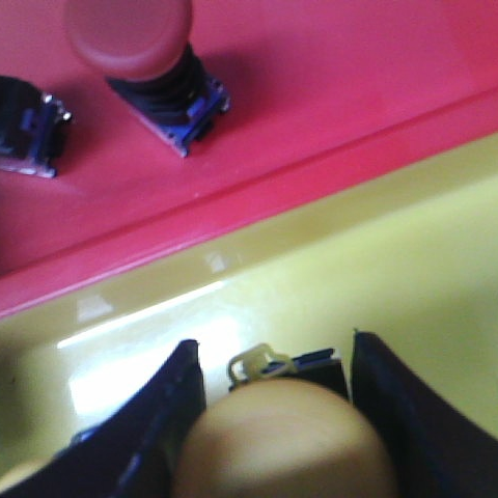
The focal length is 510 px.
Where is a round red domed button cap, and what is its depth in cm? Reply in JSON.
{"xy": [133, 40], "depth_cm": 15.2}
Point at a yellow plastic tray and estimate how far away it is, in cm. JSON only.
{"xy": [467, 256], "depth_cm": 21.0}
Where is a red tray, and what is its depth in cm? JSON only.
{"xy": [352, 90], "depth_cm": 22.4}
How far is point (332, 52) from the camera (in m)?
0.229
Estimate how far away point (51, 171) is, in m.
0.221
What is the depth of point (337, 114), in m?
0.222
